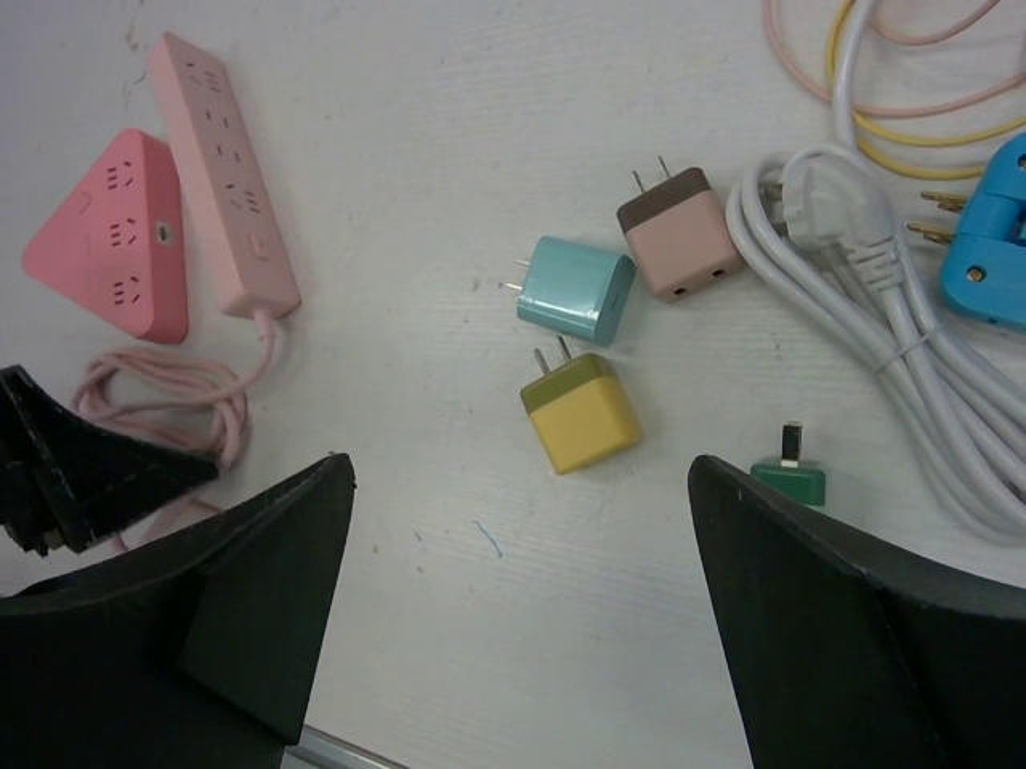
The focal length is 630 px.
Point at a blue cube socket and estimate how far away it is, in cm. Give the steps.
Position in the image: (574, 292)
Edges: (527, 275), (624, 304)
Size in the image = sqrt((624 - 527)^2 + (304 - 275)^2) = 101 px
Real size ≈ 4.7 cm
Depth = focal length * real size / size in the image = 630 * 4.7 / 101 = 29.3 cm
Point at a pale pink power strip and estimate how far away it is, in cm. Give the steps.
Position in the image: (241, 244)
Edges: (184, 188), (257, 164)
Size in the image = sqrt((257 - 184)^2 + (188 - 164)^2) = 77 px
Real size ≈ 4.8 cm
Depth = focal length * real size / size in the image = 630 * 4.8 / 77 = 39.3 cm
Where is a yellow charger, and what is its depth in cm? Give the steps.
Position in the image: (582, 417)
Edges: (531, 422), (618, 381)
Size in the image = sqrt((618 - 531)^2 + (422 - 381)^2) = 96 px
Real size ≈ 4.4 cm
Depth = focal length * real size / size in the image = 630 * 4.4 / 96 = 28.9 cm
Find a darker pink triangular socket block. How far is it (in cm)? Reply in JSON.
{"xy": [108, 252], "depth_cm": 42.9}
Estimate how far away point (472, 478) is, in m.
0.334
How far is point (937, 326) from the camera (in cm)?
22.4
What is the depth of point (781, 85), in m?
0.273
